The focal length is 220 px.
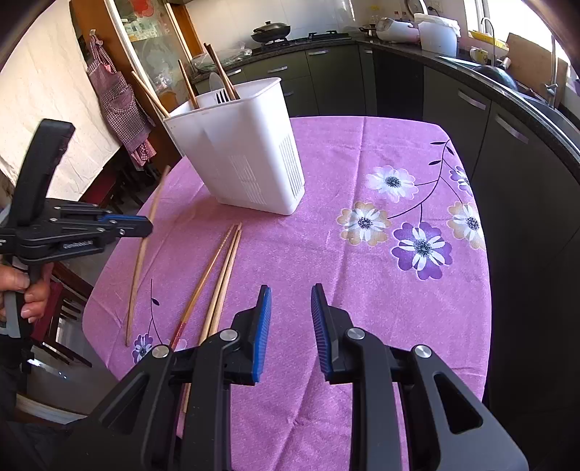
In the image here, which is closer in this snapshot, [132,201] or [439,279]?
[439,279]

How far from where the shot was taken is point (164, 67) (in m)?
0.974

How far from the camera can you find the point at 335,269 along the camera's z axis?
0.732ft

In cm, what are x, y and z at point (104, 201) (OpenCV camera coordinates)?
(-149.5, -31.0, 135.2)

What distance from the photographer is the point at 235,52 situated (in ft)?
4.056

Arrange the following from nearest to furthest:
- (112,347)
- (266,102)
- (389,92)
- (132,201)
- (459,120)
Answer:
(266,102), (112,347), (459,120), (389,92), (132,201)

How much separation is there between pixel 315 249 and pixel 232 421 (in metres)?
0.199

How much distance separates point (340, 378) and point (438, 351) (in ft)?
0.489

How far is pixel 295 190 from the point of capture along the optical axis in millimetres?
265

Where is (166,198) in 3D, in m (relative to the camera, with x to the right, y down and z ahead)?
(-0.242, -0.082, 0.393)

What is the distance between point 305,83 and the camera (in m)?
1.392

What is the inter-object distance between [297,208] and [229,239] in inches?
3.82

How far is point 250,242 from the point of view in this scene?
0.888 feet

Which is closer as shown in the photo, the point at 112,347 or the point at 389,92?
the point at 112,347

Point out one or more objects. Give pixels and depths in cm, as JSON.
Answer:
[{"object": "loose chopsticks", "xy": [209, 269], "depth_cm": 25.8}, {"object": "checked apron", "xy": [120, 108], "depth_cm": 83.8}, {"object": "holder", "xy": [246, 152], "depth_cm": 20.9}]

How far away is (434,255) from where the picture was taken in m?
0.200

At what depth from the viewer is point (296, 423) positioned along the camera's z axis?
143 mm

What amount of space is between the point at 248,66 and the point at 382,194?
160.6 cm
